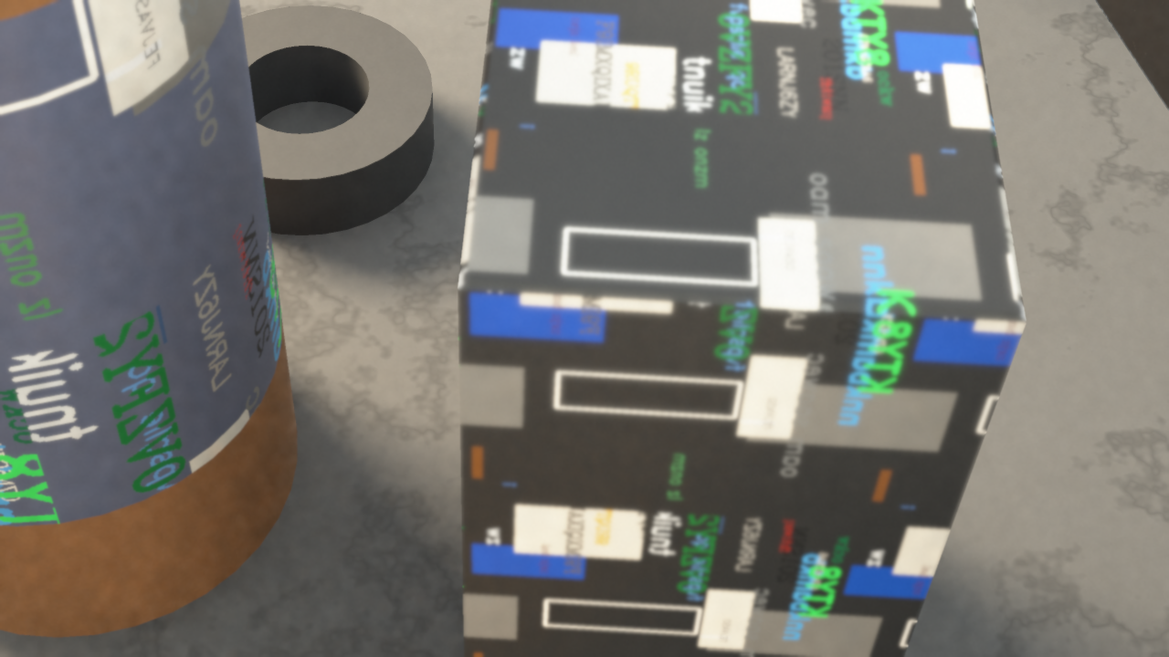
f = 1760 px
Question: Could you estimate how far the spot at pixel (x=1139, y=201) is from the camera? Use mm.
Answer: around 444 mm

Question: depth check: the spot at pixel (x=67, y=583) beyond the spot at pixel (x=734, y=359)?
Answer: yes

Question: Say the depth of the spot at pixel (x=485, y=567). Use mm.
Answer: around 243 mm

